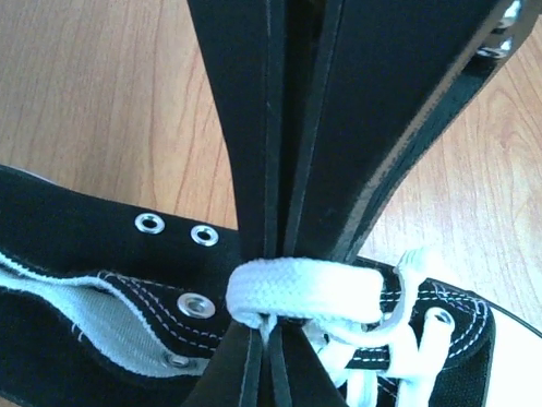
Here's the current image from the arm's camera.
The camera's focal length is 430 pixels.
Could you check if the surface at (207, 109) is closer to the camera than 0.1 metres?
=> no
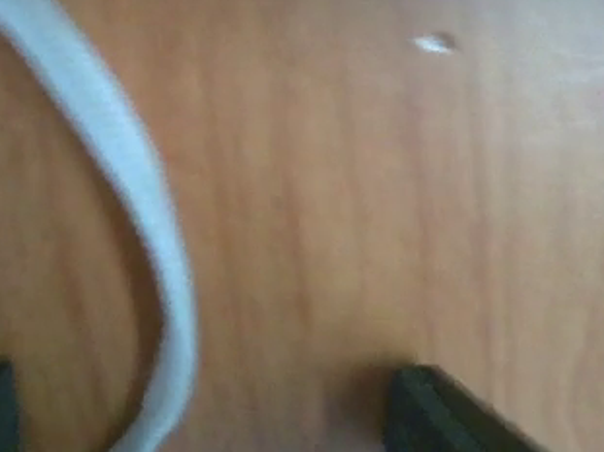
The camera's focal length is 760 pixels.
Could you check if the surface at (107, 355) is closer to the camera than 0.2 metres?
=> yes
